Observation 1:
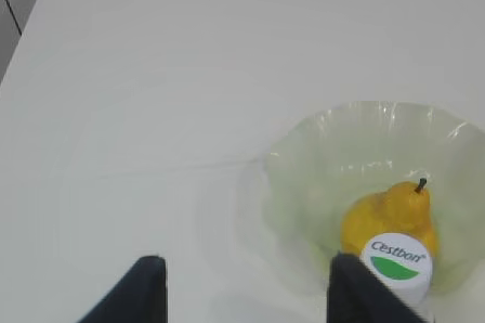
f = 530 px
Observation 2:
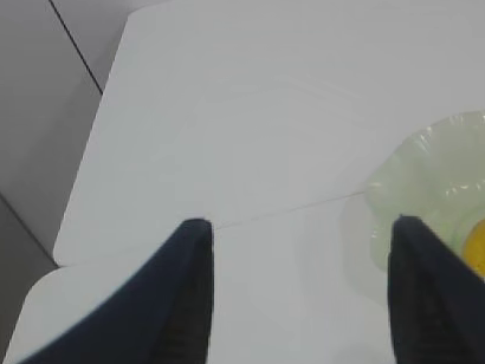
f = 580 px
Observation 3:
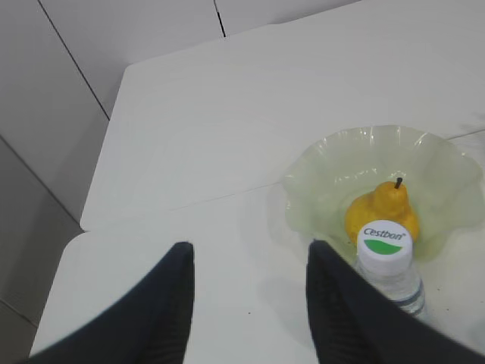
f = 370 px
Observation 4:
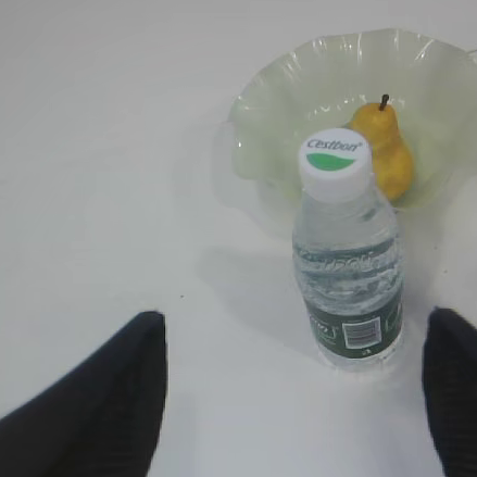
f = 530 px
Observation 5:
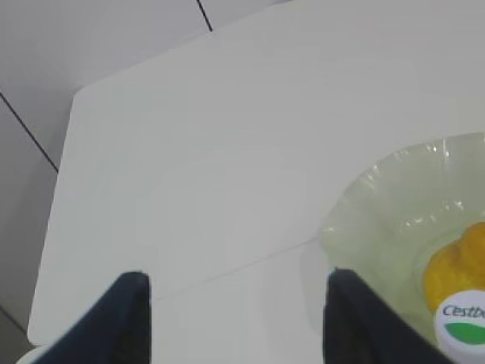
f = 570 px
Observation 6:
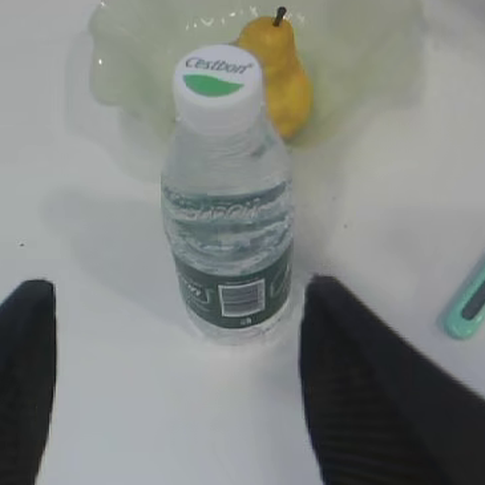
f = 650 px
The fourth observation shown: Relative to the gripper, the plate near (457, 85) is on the right.
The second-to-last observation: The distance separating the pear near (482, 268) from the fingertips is 31.2cm.
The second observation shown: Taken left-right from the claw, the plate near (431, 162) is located 12.0cm to the right.
